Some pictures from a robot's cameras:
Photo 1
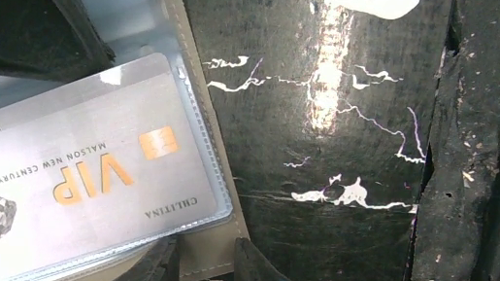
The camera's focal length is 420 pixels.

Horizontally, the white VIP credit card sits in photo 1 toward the left.
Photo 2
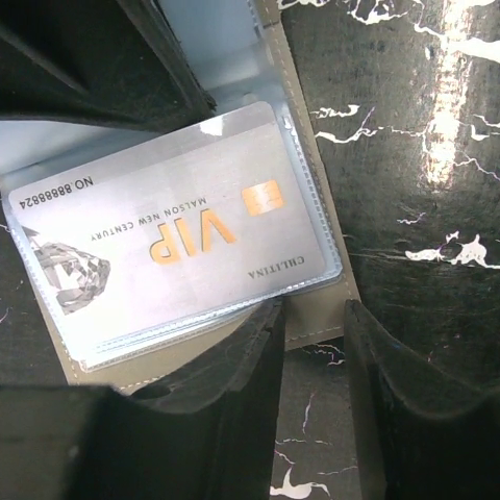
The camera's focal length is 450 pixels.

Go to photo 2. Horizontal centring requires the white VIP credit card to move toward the right.
